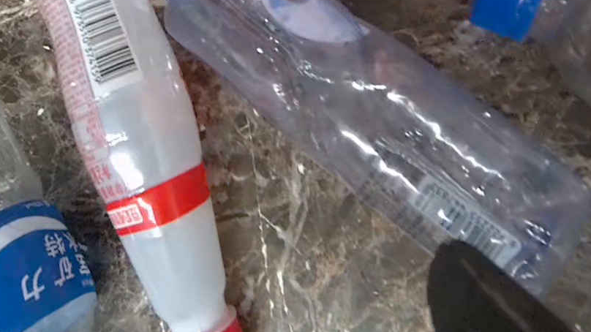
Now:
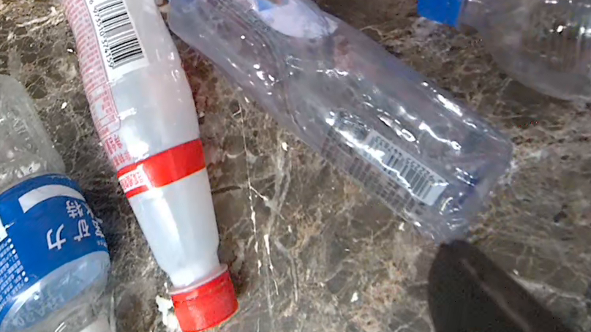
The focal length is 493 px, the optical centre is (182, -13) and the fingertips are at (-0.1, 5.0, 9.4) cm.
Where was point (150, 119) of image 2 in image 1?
[145, 144]
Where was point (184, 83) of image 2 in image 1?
[184, 97]
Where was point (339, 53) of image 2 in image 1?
[369, 64]
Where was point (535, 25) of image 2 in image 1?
out of view
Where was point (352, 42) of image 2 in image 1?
[386, 52]
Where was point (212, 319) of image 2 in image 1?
out of view
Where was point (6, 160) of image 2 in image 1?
out of view
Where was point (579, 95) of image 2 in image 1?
out of view
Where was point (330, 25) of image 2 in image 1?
[359, 31]
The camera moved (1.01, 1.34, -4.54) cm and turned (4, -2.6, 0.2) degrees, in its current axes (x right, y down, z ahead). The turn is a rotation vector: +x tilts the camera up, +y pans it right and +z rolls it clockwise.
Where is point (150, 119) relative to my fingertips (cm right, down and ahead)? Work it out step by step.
Same point in image 1: (145, 144)
Lens distortion: small
Corrected for the turn = (145, 144) rotated by (-4, 2.6, -0.2) degrees = (167, 183)
Shift in y = 183 - 119 = 64 px
Pixels from centre = 183 - (-13) = 196 px
Depth = (focal length * move down - pixels from centre * move ahead) / shift = (493 * 1.34 - 196 * (-4.54)) / 64 = (660.62 - (-889.84)) / 64 = 1550.46 / 64 = 24.2 cm
Right of the camera ~ -1.6 cm
Down from the camera ~ 6.0 cm
Offset = (right, down, depth) - fingertips = (-1.6, 6.0, 24.2) - (-0.1, 5.0, 9.4) = (-1.5, 1.0, 14.8) cm
Between the fingers? no
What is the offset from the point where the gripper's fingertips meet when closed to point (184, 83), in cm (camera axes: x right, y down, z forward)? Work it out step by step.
Same point in image 1: (184, 97)
Lens distortion: small
Corrected for the turn = (184, 97) rotated by (-4, 2.6, -0.2) degrees = (207, 134)
Shift in y = 134 - 83 = 51 px
Pixels from centre = 134 - (-13) = 147 px
Depth = (focal length * move down - pixels from centre * move ahead) / shift = (493 * 1.34 - 147 * (-4.54)) / 51 = (660.62 - (-667.38)) / 51 = 1328 / 51 = 26.0 cm
Right of the camera ~ 0.1 cm
Down from the camera ~ 4.7 cm
Offset = (right, down, depth) - fingertips = (0.1, 4.7, 26.0) - (-0.1, 5.0, 9.4) = (0.2, -0.3, 16.6) cm
Between the fingers? no
